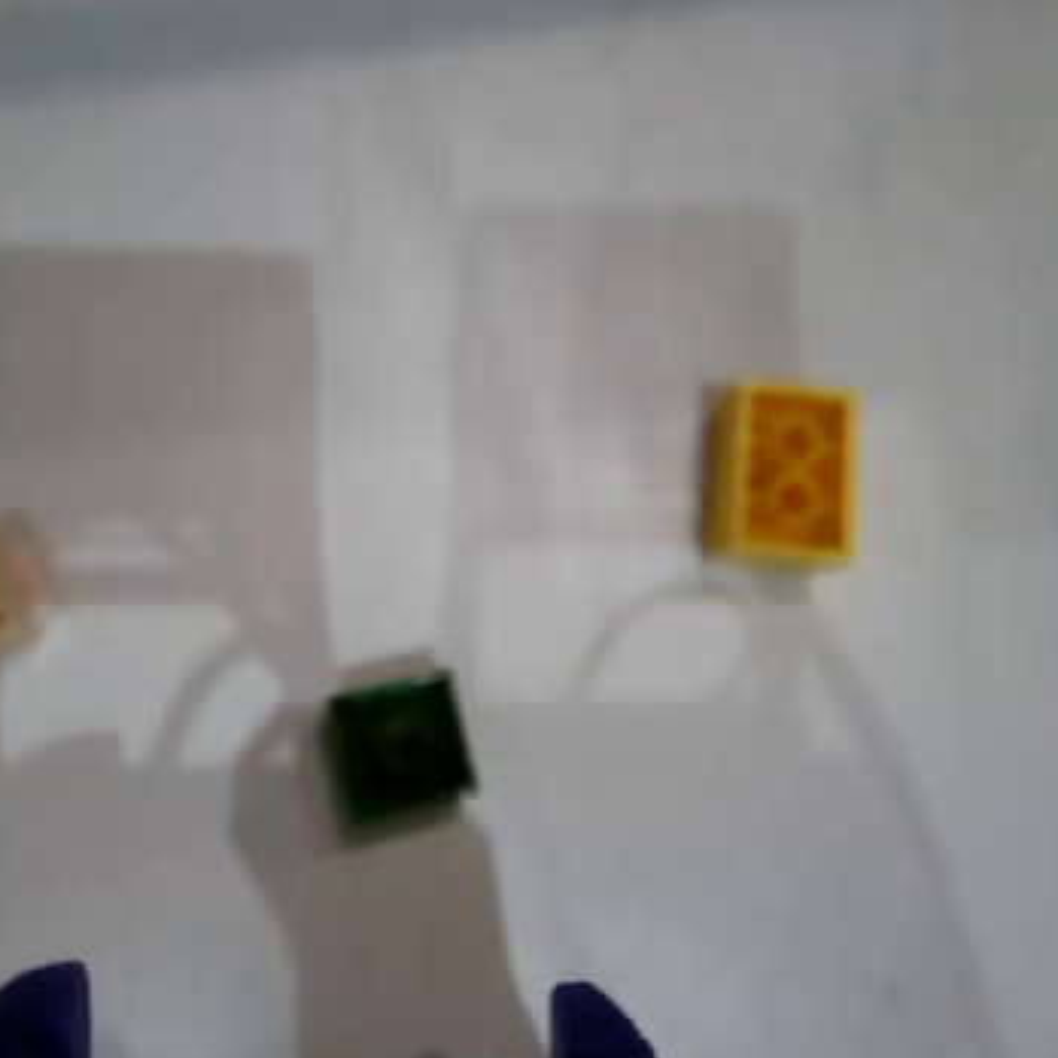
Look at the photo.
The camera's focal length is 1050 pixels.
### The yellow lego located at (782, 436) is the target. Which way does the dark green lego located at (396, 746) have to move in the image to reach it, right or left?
right

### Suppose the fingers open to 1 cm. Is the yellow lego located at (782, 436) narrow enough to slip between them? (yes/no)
no

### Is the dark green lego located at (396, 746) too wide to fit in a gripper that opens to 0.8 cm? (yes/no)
yes

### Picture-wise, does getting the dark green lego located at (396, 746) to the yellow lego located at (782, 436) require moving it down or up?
up

